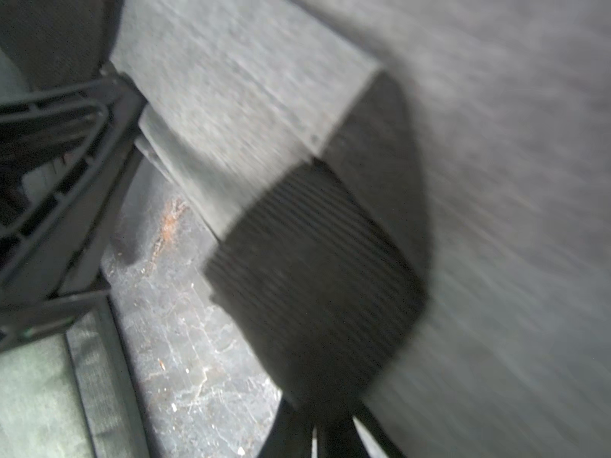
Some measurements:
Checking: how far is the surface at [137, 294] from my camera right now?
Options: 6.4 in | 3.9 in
6.4 in

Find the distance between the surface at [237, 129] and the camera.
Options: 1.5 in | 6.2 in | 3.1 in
3.1 in

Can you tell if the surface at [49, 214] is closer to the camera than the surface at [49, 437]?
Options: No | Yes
Yes

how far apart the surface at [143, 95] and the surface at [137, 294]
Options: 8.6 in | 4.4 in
4.4 in

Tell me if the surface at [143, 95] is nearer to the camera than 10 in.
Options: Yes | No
Yes

